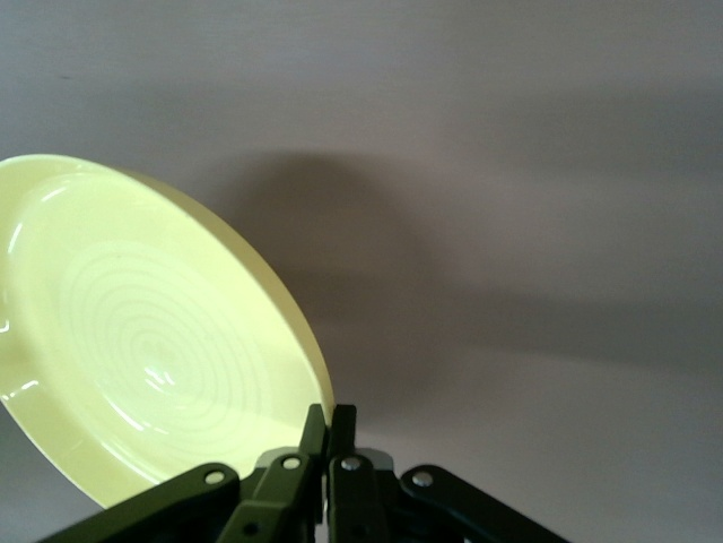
What depth does the camera see the spot at (333, 213) at in m?
roughly 0.242 m

Measure the spot at (459, 508) to the yellow plate @ (134, 341), straight line. In m, please.
roughly 0.153 m

Find the distance between the spot at (498, 311) and the camera. In m, please.
roughly 0.242 m

Depth check: which is nearer the camera, the spot at (194, 101) or the yellow plate @ (134, 341)?
the yellow plate @ (134, 341)

Estimate the true distance between the spot at (680, 442) and the spot at (498, 311). In m, please.
roughly 0.133 m

Give the depth of the spot at (585, 105) relative to the camera. In m, please.
roughly 0.190 m

From the camera's viewpoint, is the spot at (459, 508) closer in than the spot at (488, 277)?
yes

